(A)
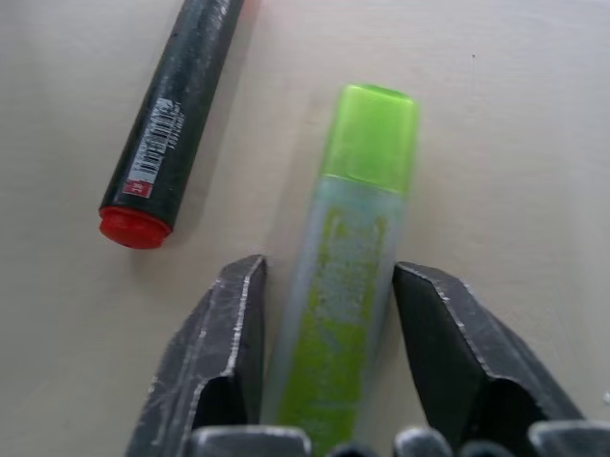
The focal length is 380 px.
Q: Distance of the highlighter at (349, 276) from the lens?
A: 8.9cm
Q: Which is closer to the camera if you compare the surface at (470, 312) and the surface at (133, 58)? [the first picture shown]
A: the surface at (470, 312)
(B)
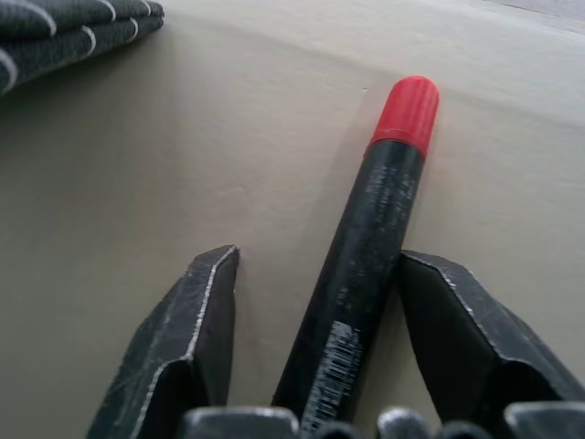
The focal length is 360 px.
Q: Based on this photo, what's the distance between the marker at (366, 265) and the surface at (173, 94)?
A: 9.1cm
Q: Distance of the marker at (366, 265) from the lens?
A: 8.5cm
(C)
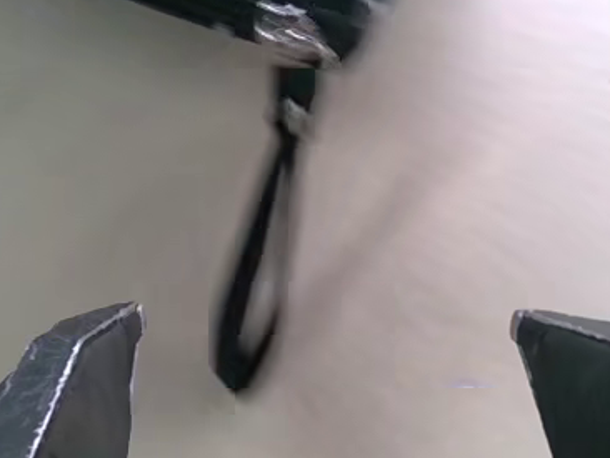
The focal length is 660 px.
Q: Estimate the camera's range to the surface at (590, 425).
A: 8.0cm
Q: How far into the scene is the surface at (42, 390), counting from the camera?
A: 6.6cm
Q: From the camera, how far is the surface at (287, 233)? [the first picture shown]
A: 10.3cm
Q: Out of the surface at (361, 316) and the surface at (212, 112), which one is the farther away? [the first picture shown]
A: the surface at (212, 112)
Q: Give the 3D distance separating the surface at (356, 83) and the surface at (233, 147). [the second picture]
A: 5.0cm
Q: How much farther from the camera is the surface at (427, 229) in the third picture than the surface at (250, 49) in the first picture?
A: 3.5cm
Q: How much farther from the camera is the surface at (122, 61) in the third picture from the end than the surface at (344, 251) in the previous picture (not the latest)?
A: 2.7cm
